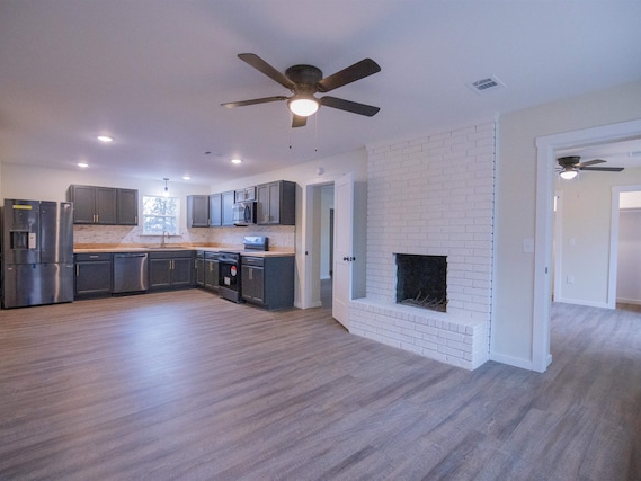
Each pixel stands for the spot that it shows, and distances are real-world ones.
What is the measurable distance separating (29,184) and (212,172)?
126 inches

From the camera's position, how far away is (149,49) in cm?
214

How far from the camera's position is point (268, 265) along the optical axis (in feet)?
17.2

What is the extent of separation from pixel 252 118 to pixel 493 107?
7.67ft

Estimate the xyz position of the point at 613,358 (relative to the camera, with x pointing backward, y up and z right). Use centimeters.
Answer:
(-342, -120, 296)

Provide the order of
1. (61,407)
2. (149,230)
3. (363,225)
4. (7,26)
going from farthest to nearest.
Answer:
(149,230)
(363,225)
(61,407)
(7,26)

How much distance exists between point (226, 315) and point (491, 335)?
3437 mm

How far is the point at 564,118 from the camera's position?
2952 millimetres

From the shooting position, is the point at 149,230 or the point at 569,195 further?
the point at 149,230

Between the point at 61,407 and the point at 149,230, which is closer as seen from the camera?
the point at 61,407

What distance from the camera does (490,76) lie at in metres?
2.52

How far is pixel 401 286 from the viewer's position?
4.24 metres

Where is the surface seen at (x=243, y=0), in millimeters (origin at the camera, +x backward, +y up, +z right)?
(-1706, 1240, -397)

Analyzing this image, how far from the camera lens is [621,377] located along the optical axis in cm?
297

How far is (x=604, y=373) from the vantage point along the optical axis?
3069 millimetres

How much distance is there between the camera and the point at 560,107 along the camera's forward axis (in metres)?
2.98

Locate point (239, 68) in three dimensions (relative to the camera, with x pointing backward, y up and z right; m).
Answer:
(-2.38, 1.24, -0.59)

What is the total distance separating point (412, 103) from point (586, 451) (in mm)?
2787

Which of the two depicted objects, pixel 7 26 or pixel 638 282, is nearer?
pixel 7 26

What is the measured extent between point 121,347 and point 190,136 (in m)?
2.53

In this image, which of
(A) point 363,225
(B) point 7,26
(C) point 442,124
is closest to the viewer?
(B) point 7,26

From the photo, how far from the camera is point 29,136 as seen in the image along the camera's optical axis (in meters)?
4.06

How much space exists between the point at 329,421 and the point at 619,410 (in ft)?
6.86
